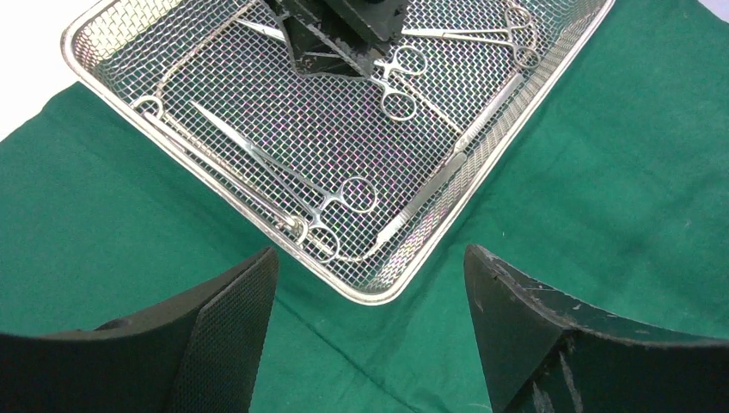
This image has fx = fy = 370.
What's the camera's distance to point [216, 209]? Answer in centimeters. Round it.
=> About 27 centimeters
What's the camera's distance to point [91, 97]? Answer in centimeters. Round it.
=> About 27 centimeters
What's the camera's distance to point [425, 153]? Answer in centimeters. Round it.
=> About 31 centimeters
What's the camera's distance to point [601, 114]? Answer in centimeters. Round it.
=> About 37 centimeters
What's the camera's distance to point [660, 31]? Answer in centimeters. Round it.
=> About 41 centimeters
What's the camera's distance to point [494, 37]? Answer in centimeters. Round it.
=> About 35 centimeters
